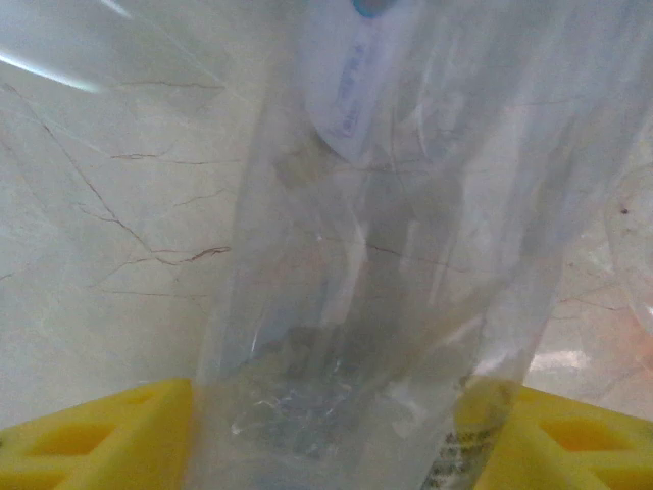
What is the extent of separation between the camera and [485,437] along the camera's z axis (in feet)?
0.243

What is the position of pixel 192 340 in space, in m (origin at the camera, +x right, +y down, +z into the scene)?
(-0.034, 0.025, 0.107)

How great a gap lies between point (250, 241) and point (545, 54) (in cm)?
8.2

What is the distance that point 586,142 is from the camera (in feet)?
0.314

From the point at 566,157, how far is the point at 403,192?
1.59 inches

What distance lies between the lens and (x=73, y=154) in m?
0.097

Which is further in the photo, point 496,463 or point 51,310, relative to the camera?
point 51,310

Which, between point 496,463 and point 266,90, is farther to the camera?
point 266,90

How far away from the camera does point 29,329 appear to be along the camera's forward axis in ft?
0.349

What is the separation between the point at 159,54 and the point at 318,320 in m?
0.073

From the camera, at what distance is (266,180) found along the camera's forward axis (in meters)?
0.098

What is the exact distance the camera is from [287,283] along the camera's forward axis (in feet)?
0.334

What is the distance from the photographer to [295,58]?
0.092m

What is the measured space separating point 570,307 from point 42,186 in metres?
0.139

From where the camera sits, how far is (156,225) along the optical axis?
0.100 meters

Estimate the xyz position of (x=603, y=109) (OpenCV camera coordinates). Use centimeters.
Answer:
(6.7, -3.2, 9.4)
